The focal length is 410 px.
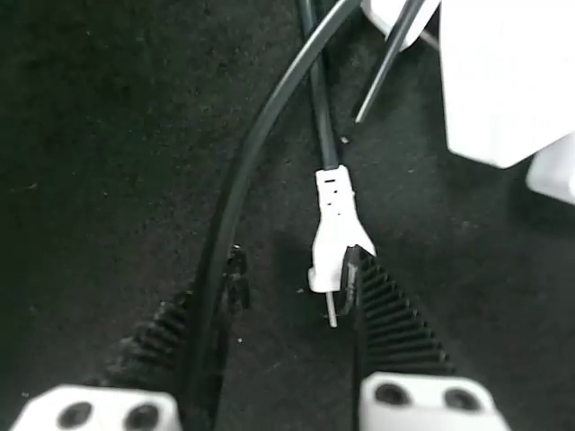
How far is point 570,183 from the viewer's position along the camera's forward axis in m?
0.117

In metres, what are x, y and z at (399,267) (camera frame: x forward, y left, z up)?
(0.144, -0.041, -0.020)

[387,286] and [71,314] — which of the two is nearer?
[387,286]

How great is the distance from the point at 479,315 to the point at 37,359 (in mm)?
166

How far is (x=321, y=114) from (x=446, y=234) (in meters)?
0.061

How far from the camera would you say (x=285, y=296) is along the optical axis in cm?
14.7

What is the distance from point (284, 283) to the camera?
145 millimetres

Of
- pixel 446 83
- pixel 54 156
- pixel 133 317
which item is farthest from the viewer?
pixel 133 317

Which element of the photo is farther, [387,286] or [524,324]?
[524,324]

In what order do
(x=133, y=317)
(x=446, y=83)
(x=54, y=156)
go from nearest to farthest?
(x=446, y=83) < (x=54, y=156) < (x=133, y=317)

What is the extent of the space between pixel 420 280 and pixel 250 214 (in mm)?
66

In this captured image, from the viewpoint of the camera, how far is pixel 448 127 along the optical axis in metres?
0.112

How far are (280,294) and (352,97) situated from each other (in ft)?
0.235

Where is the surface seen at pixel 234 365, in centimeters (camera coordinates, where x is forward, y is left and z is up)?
(15.6, 1.8, -5.9)

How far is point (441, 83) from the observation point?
4.87 inches

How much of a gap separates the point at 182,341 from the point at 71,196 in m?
0.070

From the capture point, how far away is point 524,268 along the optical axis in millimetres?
146

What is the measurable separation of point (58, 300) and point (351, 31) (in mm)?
132

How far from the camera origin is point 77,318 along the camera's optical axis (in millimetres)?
147

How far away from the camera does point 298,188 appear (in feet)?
0.438

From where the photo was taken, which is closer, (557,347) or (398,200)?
(398,200)

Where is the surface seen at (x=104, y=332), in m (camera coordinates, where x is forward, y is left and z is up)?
(0.150, 0.065, -0.045)

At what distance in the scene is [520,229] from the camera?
14.1 centimetres
